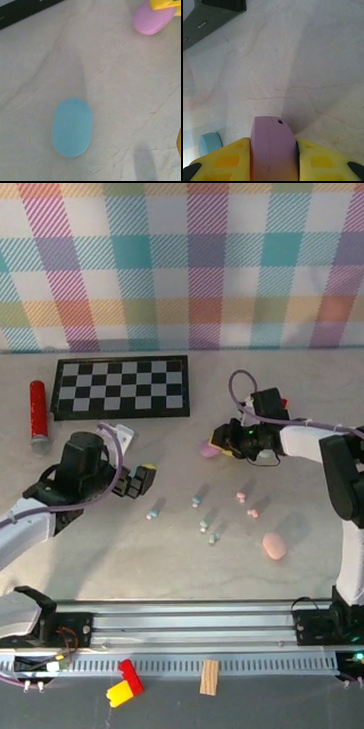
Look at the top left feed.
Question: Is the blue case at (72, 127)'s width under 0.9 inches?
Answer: no

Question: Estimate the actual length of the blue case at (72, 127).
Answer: 2.3 inches

